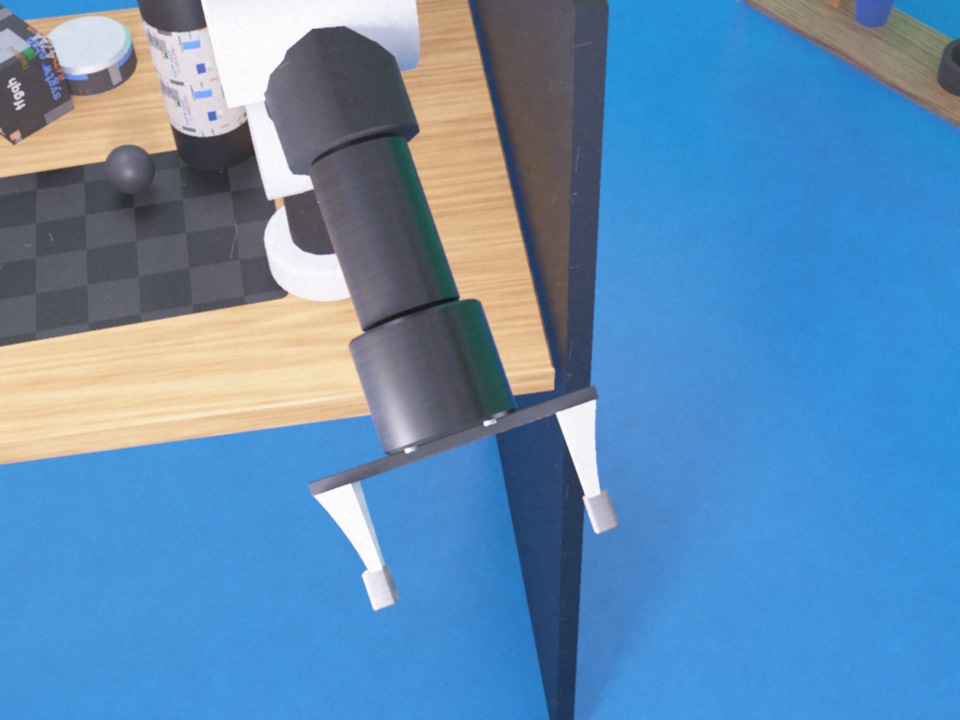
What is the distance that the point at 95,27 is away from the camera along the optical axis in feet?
4.28

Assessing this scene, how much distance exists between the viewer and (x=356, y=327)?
110.2 centimetres

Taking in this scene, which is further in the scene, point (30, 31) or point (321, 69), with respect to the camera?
point (30, 31)

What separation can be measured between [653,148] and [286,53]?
5.741ft

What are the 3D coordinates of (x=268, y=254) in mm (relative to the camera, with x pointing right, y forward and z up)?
(-171, 1114, 85)

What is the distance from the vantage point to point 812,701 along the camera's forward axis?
1.64 metres

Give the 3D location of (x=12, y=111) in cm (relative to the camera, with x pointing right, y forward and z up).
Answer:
(-41.9, 123.1, 22.3)

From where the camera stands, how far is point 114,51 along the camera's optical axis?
128.0cm

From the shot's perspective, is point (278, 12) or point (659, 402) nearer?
point (278, 12)

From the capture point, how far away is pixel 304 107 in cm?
56.3

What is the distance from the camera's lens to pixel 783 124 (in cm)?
228.8

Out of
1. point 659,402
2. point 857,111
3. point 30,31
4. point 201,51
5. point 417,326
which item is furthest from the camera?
point 857,111

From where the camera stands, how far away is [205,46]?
112.2 centimetres

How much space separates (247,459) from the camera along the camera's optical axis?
1.89 metres

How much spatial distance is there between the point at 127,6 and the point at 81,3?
89 millimetres

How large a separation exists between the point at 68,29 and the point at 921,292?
1.30 metres

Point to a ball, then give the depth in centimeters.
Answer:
(129, 169), 117.5 centimeters

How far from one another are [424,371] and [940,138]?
190.6 cm
